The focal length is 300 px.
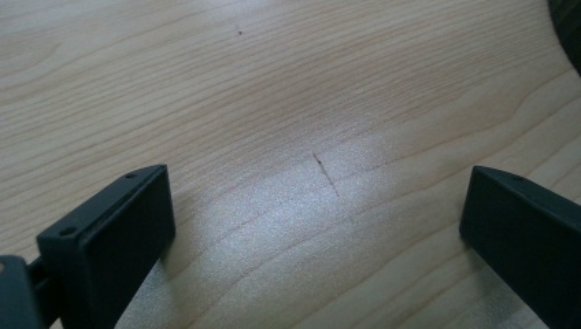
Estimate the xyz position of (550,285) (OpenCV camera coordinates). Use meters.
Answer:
(0.055, 0.026, 0.063)

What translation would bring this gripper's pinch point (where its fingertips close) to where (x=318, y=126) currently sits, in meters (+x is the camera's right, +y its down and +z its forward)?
(0.001, -0.022, 0.000)

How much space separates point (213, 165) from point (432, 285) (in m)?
0.08

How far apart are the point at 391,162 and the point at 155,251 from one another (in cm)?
8.2

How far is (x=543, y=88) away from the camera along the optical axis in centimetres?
12.1

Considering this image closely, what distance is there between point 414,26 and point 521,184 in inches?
3.62

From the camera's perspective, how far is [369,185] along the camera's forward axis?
0.344 ft

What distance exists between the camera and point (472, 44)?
13.0 centimetres

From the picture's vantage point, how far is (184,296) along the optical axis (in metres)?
0.09

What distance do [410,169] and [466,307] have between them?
46 millimetres

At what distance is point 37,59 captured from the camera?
126 millimetres

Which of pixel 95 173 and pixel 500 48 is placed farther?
pixel 500 48

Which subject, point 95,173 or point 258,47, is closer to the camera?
point 95,173

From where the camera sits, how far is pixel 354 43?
13.0cm

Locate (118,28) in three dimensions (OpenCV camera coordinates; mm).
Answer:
(-78, -62, 133)

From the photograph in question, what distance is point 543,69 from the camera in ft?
0.41

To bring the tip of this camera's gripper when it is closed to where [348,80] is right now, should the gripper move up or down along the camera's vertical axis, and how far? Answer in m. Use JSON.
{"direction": "up", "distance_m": 0.042}

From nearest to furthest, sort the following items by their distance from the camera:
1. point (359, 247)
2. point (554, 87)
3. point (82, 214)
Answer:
point (82, 214), point (359, 247), point (554, 87)

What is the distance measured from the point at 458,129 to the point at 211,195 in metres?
0.10

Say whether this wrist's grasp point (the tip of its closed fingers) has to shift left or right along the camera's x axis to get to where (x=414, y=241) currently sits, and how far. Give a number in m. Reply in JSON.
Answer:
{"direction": "right", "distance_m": 0.031}

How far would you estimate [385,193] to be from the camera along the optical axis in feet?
0.34

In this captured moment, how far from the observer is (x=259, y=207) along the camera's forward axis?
101 mm

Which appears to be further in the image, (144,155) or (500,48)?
(500,48)

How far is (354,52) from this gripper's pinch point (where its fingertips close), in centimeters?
6.0

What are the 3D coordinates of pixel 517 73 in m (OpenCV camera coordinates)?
(0.096, -0.038, 0.124)

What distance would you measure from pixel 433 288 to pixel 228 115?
93mm

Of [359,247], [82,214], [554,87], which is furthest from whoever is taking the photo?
[554,87]
